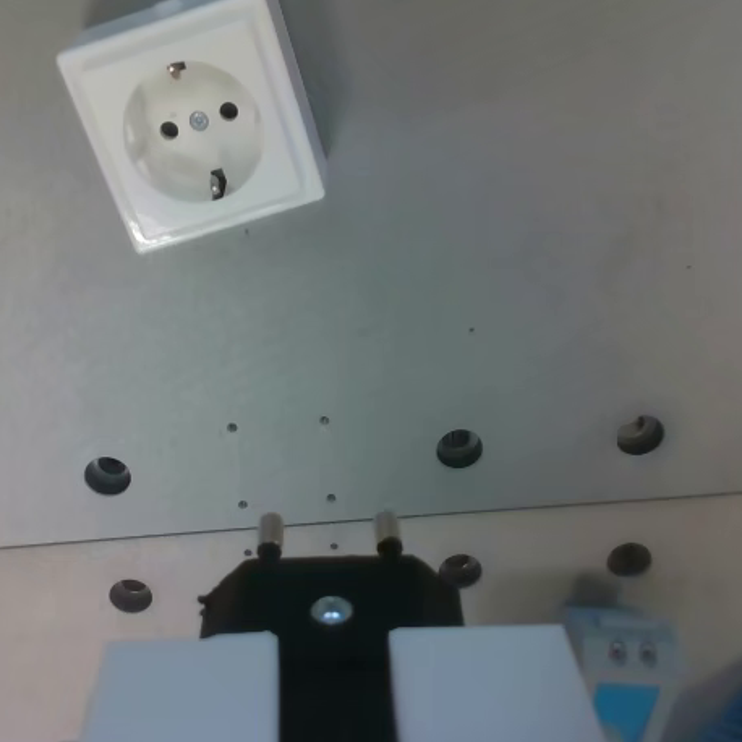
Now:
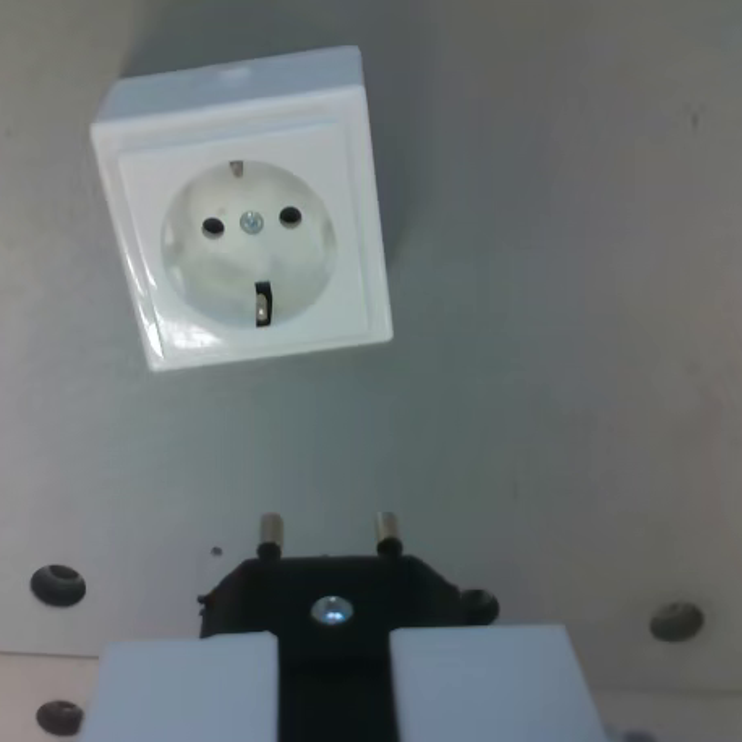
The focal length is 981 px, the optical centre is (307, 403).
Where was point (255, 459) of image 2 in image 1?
[249, 339]
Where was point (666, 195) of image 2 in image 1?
[547, 52]
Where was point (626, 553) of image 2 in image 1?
[581, 378]
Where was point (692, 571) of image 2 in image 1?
[643, 385]
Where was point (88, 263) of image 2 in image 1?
[83, 189]
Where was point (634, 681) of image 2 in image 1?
[614, 496]
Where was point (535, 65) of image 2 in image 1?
out of view
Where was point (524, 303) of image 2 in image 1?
[447, 166]
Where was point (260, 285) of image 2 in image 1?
[214, 172]
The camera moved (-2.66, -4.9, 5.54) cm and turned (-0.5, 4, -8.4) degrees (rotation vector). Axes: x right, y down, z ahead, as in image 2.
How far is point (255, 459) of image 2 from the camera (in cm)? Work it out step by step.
Match in image 1: (249, 339)
Lens distortion: small
Without the rotation = (249, 339) rotated by (0.5, -4, 8.4) degrees = (191, 317)
Shift in y = 317 - 459 = -142 px
Pixels from centre = 317 - 403 = -86 px
Depth = (focal length * move down - pixels from centre * move ahead) / shift = (981 * (-4.9) - (-86) * 5.54) / (-142) = (-4806.9 - (-476.44)) / (-142) = -4330.46 / (-142) = 30.5 cm
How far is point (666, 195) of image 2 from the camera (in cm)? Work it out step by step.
Match in image 1: (547, 52)
Lens distortion: small
Without the rotation = (547, 52) rotated by (0.5, -4, 8.4) degrees = (525, 82)
Shift in x = 525 - 666 = -141 px
Pixels from centre = 525 - 307 = 218 px
Depth = (focal length * move right - pixels from centre * move ahead) / shift = (981 * (-2.66) - 218 * 5.54) / (-141) = (-2609.46 - 1207.72) / (-141) = -3817.18 / (-141) = 27.1 cm
